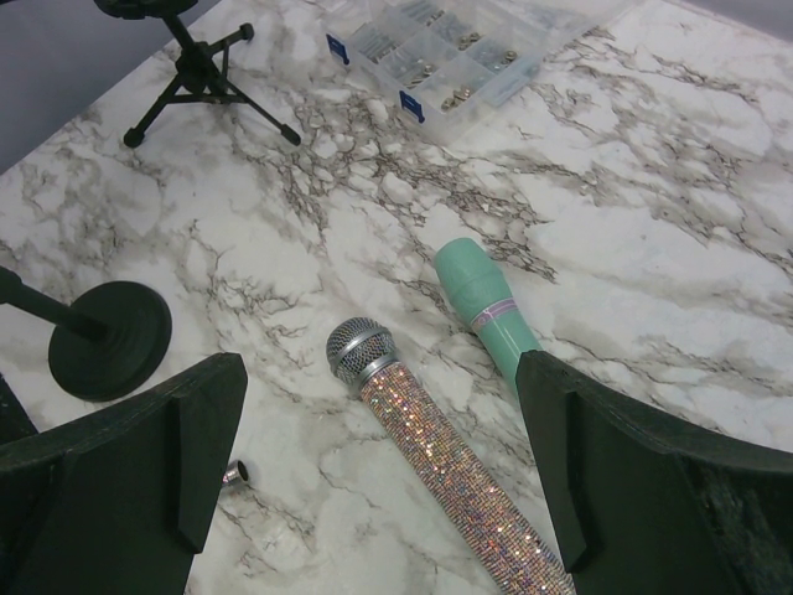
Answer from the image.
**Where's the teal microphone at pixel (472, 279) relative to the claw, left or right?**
right

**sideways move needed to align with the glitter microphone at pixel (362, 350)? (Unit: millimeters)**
19 millimeters to the left

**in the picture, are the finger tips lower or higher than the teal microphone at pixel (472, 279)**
lower

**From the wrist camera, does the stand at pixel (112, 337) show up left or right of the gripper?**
left

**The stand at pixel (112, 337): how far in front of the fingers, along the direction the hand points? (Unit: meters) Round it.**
around 0.16 meters

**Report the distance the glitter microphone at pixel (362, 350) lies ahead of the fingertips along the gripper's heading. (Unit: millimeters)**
around 111 millimeters

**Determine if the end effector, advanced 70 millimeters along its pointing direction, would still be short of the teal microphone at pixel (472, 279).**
yes

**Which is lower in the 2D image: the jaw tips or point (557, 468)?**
point (557, 468)

